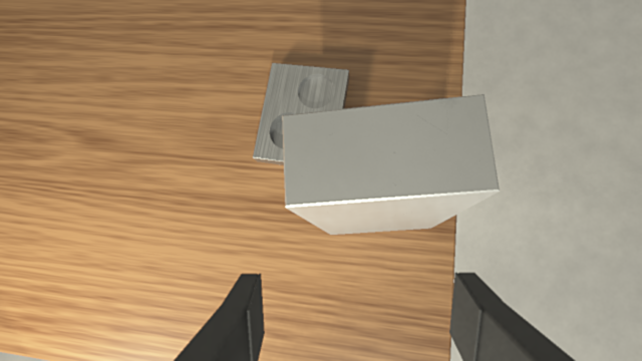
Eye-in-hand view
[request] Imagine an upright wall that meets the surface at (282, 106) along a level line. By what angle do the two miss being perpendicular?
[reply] 0 degrees
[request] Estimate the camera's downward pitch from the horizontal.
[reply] 76 degrees
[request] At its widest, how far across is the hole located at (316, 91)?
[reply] 4 cm
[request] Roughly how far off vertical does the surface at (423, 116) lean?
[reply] 90 degrees
